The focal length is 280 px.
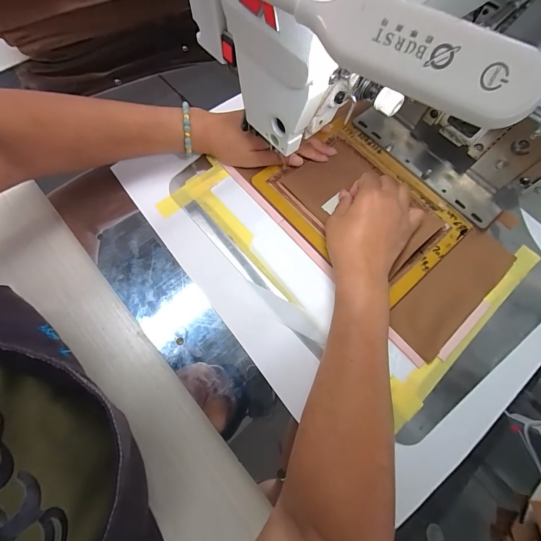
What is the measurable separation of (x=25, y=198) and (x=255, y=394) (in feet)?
1.665

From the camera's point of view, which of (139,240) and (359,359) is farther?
(139,240)

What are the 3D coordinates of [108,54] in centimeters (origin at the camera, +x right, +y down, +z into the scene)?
(-27.2, -36.2, 47.7)

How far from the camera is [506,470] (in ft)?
1.446

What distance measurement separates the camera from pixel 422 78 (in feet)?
0.391

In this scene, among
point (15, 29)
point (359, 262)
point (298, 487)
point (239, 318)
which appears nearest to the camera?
point (298, 487)

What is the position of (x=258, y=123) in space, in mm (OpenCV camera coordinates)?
(-12, -148, 286)

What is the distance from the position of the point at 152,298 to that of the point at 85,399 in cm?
11.7

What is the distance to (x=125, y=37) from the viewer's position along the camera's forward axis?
46.6cm

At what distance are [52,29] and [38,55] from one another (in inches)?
1.82

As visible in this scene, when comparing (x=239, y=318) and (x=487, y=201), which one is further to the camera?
(x=487, y=201)

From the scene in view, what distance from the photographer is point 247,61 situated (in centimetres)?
23.6

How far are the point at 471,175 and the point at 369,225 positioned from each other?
199 millimetres

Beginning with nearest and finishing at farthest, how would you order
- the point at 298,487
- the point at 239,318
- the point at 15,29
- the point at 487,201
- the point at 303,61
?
the point at 303,61
the point at 298,487
the point at 239,318
the point at 487,201
the point at 15,29

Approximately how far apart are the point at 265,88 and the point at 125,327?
0.910ft

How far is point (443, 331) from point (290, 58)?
0.985ft

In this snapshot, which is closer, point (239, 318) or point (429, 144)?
point (239, 318)

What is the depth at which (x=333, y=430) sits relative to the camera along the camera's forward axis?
0.224 metres

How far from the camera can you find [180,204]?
1.155 feet

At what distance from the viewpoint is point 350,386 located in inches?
9.27

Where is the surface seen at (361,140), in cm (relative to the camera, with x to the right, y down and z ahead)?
(12.5, -17.8, 38.7)

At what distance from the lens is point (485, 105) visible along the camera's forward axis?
116mm

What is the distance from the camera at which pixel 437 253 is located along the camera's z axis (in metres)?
0.339
